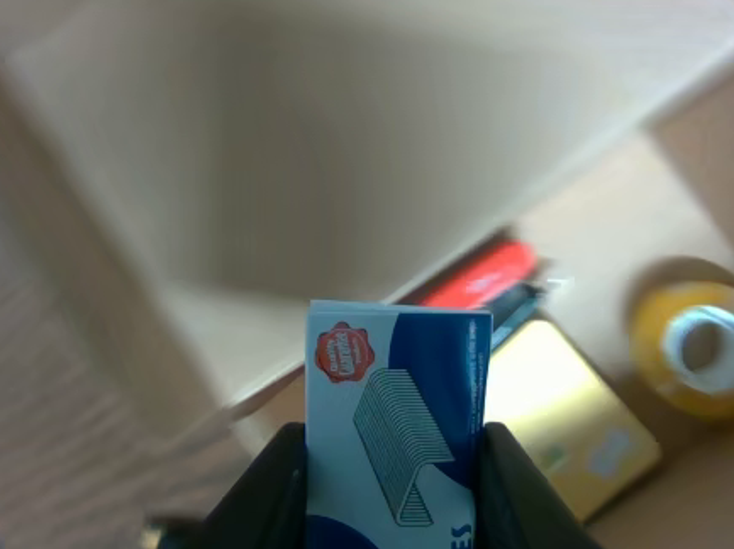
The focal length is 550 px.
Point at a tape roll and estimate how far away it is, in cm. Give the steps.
Position in the image: (707, 341)
Endpoints: (709, 283), (709, 419)
Size in the image = 419 − 283 = 136 px
True size ≈ 5.7 cm
Depth = focal length × true size ÷ size in the image = 550 × 5.7 ÷ 136 = 23.1 cm
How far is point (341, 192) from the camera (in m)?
0.17
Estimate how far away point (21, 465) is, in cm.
28.6
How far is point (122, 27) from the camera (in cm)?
27.7
